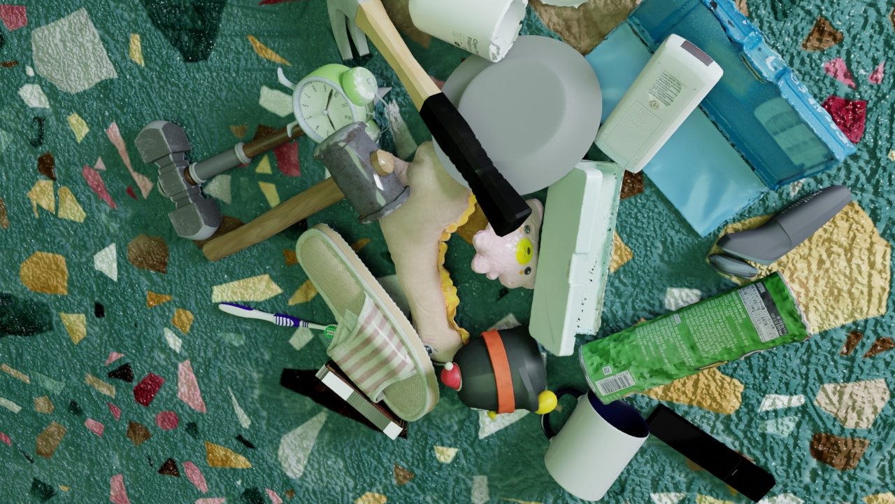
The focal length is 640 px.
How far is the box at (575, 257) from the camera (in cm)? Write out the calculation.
Edge pixels: (589, 160), (559, 356)
True span ≈ 21.1 cm
Span in pixels = √((589 − 559)² + (356 − 160)²) = 198 px
Depth = focal length × true span ÷ span in pixels = 640 × 21.1 ÷ 198 = 68.2 cm
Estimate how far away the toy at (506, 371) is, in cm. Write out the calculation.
Edge pixels: (441, 372), (546, 372)
True span ≈ 11.9 cm
Span in pixels = 546 − 441 = 105 px
Depth = focal length × true span ÷ span in pixels = 640 × 11.9 ÷ 105 = 72.5 cm
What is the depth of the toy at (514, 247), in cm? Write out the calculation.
Edge pixels: (529, 199), (529, 289)
True span ≈ 9.9 cm
Span in pixels = 289 − 199 = 90 px
Depth = focal length × true span ÷ span in pixels = 640 × 9.9 ÷ 90 = 70.4 cm
